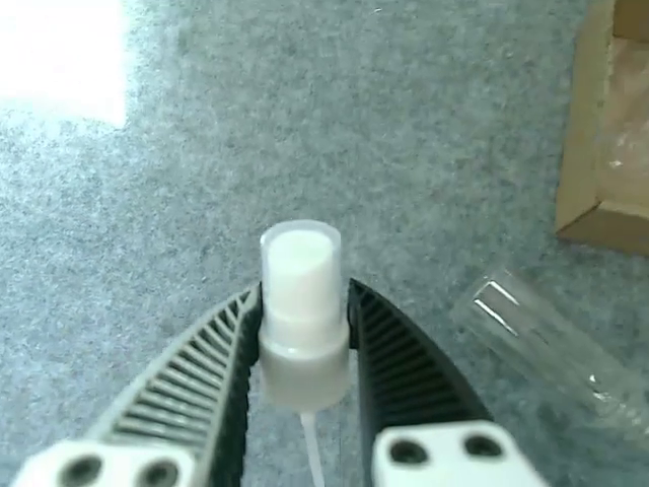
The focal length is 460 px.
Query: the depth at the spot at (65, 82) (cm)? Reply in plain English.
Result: The range from the camera to the spot at (65, 82) is 35.9 cm.
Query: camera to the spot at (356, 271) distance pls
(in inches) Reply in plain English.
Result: The spot at (356, 271) has a depth from the camera of 11.3 in.
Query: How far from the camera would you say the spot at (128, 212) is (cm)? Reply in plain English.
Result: The distance from the camera to the spot at (128, 212) is 31.6 cm.
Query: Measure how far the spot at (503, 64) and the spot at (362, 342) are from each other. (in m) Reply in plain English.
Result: The direct distance between the spot at (503, 64) and the spot at (362, 342) works out to 0.292 m.
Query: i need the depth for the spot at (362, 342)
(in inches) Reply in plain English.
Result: The spot at (362, 342) is at a depth of 4.3 in.
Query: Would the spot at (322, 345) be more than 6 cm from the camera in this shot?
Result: yes
